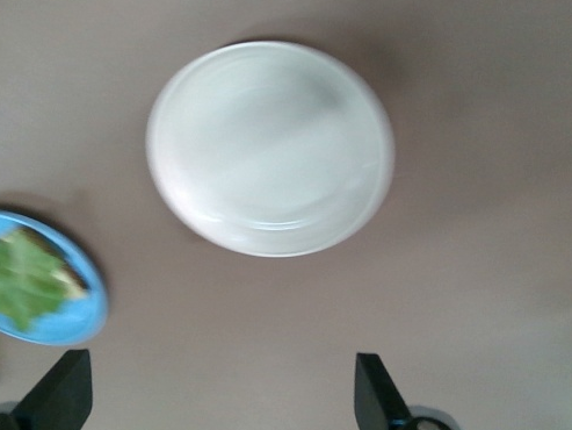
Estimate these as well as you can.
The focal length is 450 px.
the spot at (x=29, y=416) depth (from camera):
11.1 centimetres.
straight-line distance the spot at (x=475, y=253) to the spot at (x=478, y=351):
14.0 centimetres.
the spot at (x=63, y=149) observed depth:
41.3 centimetres.
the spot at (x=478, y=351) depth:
51.3 centimetres.
